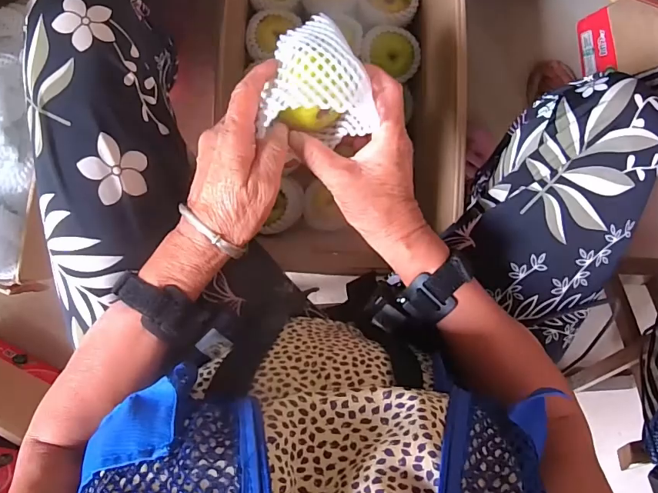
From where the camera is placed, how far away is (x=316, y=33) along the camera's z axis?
33.2 centimetres

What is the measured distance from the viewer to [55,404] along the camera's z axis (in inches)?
11.13

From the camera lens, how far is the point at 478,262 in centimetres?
38.4

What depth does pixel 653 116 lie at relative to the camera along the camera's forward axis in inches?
12.24

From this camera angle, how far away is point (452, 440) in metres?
0.230

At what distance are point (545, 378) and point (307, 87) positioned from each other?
278 millimetres

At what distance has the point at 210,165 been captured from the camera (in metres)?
0.302

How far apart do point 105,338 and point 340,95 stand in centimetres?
23.1

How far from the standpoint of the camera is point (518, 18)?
729mm

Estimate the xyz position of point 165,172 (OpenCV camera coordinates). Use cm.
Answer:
(-12.0, -5.3, 32.9)

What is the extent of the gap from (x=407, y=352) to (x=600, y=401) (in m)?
0.947

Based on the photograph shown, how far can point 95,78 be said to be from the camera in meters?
0.266

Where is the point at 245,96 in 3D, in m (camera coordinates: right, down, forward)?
(-0.056, -0.101, 0.304)

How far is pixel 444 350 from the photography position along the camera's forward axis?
36.0cm

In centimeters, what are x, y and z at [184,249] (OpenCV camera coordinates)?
(-9.6, 0.3, 30.7)
